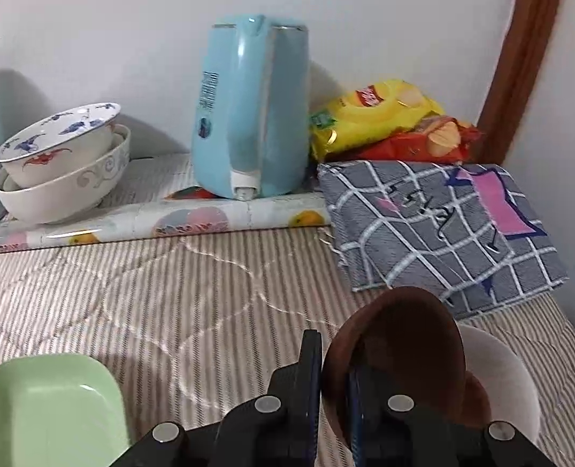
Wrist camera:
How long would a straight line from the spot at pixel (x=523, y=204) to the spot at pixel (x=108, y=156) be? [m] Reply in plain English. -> Roughly 0.491 m in a straight line.
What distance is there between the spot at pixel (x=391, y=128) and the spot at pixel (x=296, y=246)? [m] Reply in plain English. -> Somewhere around 0.197 m.
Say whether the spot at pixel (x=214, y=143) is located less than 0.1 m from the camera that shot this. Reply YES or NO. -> NO
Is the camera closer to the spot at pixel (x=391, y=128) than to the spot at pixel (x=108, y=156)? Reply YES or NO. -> NO
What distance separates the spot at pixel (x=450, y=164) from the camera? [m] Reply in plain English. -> Approximately 0.343 m.
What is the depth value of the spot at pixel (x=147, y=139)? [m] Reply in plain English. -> Around 0.456 m.
